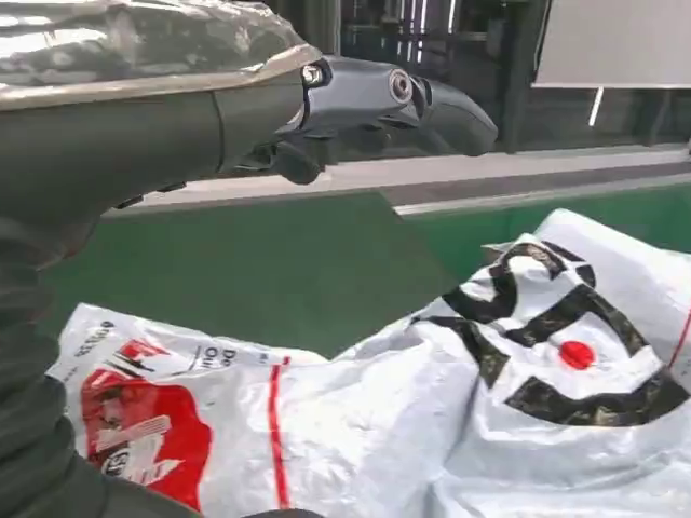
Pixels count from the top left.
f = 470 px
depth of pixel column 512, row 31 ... 323.7 centimetres
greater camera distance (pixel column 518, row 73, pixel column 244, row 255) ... Pixel column 518, row 73
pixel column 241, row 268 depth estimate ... 64.7 centimetres
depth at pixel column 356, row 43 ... 315.6 centimetres
